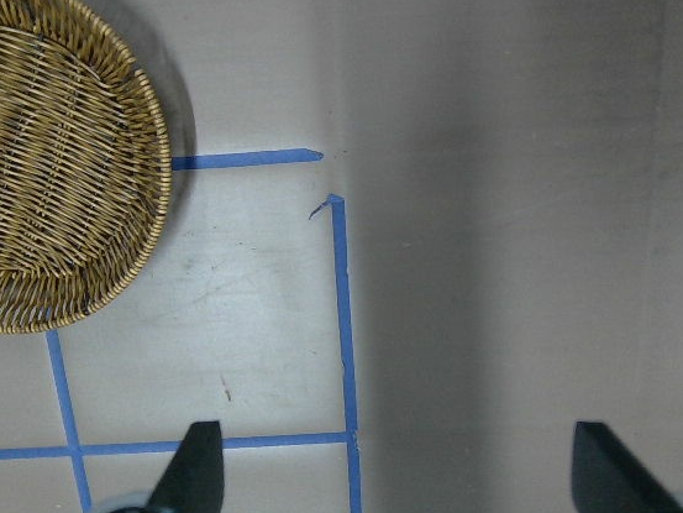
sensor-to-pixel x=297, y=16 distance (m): 0.40
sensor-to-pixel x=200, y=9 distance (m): 0.40
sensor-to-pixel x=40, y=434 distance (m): 0.49
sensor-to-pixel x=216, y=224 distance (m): 0.44
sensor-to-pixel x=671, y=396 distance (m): 0.48
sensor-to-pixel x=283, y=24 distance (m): 0.40
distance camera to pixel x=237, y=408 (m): 0.49
